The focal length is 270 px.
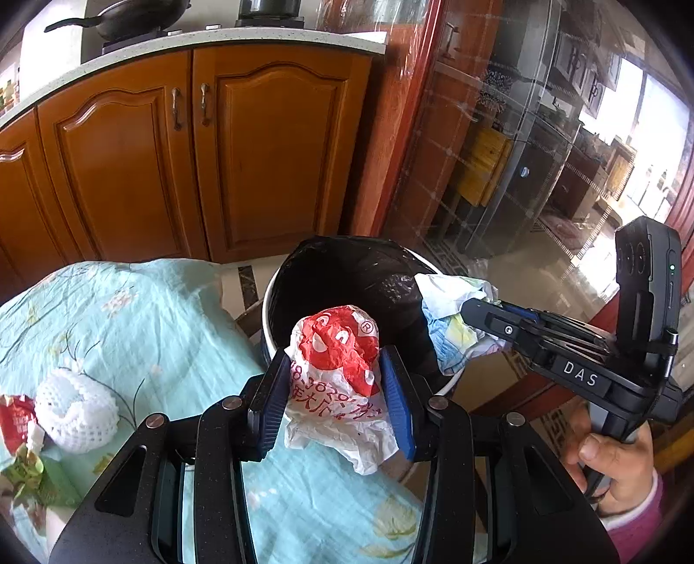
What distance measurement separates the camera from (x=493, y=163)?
79.7 centimetres

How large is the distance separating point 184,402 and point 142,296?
13.7 cm

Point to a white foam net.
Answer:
[76,410]

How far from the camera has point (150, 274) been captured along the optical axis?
270 mm

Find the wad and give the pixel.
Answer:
(447,321)

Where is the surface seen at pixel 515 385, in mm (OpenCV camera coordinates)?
(341, 187, 392)

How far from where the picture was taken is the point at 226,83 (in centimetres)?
45.6

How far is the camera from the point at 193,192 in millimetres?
634

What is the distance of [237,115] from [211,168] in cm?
15.8

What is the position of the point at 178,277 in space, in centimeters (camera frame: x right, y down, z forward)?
(-18.2, -0.9, 27.6)

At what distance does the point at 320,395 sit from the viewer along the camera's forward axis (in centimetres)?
10.5

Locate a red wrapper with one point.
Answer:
[15,419]

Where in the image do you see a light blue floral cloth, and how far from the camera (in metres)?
(130,313), 0.229 metres

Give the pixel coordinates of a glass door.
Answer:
[542, 152]

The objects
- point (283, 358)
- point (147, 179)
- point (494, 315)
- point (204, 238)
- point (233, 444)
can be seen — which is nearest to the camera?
point (233, 444)

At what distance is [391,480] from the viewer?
0.172 metres

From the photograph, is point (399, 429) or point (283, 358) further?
point (283, 358)

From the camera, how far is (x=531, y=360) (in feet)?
0.353

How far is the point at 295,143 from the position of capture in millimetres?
652

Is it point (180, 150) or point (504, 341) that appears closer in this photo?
point (504, 341)

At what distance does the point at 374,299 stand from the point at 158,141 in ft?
2.055

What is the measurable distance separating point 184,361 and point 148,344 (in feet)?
0.156
